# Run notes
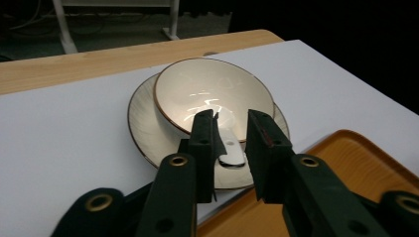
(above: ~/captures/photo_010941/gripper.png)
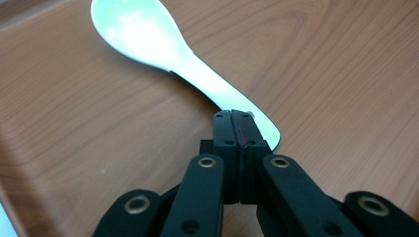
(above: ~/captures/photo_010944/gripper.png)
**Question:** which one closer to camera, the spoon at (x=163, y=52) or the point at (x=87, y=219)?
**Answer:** The point at (x=87, y=219).

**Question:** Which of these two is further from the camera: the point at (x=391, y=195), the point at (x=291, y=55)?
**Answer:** The point at (x=291, y=55).

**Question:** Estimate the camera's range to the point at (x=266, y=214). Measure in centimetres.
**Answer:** 7.2 centimeters.

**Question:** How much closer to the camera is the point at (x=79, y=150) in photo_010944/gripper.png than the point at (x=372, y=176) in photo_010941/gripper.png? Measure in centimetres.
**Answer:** 10.0 centimeters.

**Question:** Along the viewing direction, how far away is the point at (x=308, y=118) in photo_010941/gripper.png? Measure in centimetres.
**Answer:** 26.7 centimeters.

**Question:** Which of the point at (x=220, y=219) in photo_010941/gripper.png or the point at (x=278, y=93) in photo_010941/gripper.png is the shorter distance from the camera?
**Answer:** The point at (x=220, y=219) in photo_010941/gripper.png.

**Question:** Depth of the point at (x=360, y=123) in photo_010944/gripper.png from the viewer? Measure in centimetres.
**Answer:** 14.2 centimeters.

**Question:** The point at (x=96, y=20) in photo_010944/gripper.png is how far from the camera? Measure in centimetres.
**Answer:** 15.4 centimeters.

